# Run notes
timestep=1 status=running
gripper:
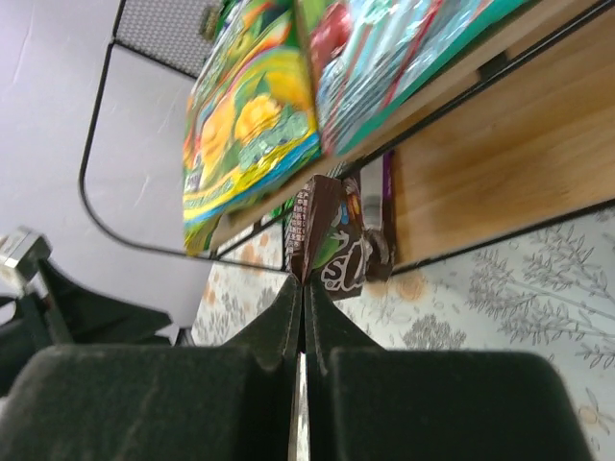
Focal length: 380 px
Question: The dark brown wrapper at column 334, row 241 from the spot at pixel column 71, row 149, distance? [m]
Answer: 0.546m

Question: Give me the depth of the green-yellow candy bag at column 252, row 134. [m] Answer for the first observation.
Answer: 0.178m

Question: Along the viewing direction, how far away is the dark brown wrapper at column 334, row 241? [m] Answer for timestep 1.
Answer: 0.167m

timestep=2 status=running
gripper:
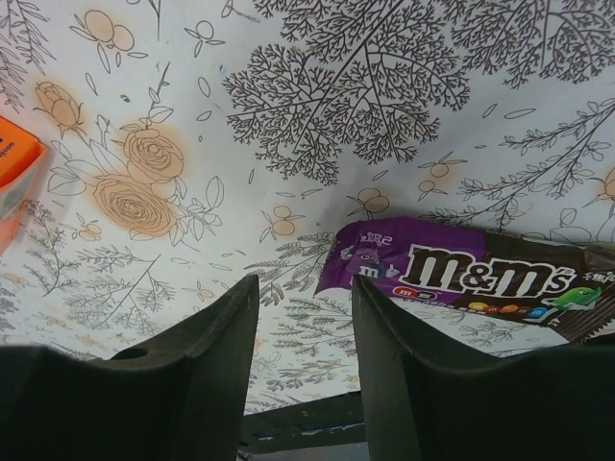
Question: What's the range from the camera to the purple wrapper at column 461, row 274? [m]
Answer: 0.165m

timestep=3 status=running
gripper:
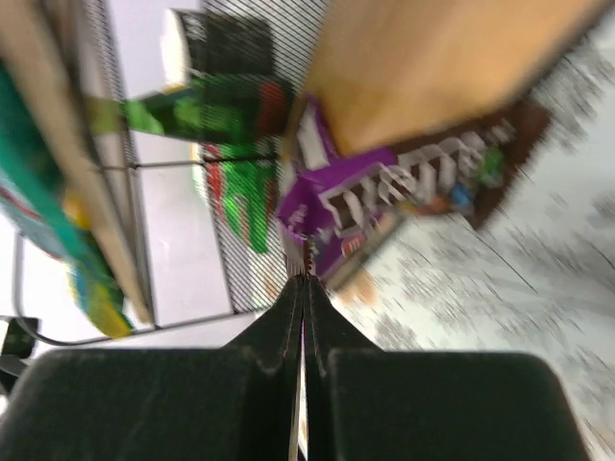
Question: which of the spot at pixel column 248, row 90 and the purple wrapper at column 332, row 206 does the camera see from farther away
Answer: The spot at pixel column 248, row 90

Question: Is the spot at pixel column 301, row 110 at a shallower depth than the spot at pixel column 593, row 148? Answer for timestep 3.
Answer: No

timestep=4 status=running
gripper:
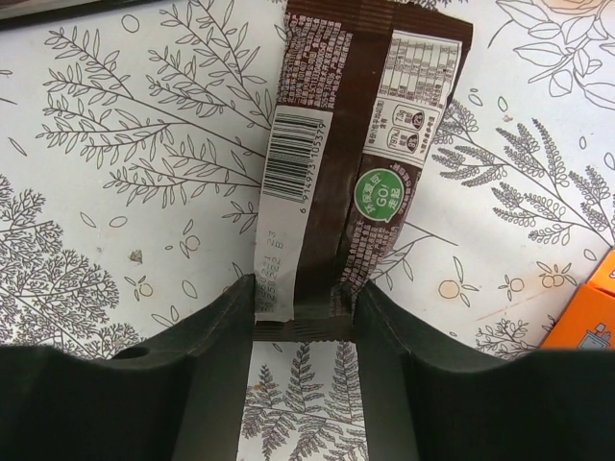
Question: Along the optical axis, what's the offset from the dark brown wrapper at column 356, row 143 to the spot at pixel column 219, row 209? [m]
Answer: 0.020m

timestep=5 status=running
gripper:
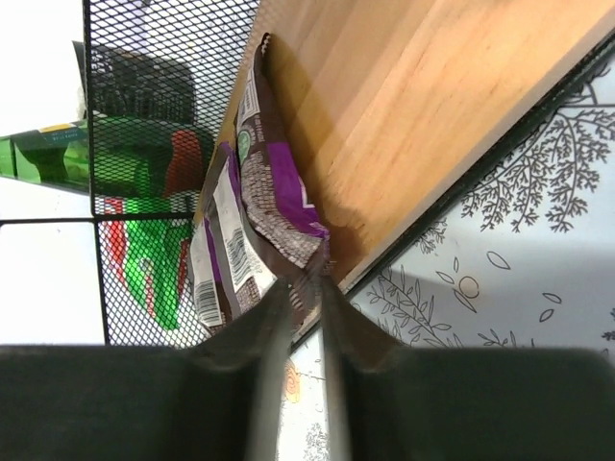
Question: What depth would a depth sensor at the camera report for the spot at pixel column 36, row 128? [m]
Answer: 0.273m

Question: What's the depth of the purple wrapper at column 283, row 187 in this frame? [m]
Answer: 0.162m

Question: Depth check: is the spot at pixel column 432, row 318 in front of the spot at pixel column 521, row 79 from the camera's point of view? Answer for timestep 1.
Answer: No

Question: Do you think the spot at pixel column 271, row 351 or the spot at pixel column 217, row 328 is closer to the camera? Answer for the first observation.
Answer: The spot at pixel column 271, row 351

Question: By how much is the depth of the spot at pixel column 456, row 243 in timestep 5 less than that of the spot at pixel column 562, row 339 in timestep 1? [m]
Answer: 0.100m

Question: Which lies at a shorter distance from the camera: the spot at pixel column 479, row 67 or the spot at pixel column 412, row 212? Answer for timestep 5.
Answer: The spot at pixel column 479, row 67

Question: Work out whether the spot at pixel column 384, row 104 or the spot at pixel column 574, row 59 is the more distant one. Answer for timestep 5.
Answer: The spot at pixel column 384, row 104

